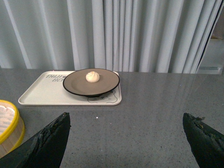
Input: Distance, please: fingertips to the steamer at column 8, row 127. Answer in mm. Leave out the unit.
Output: 341
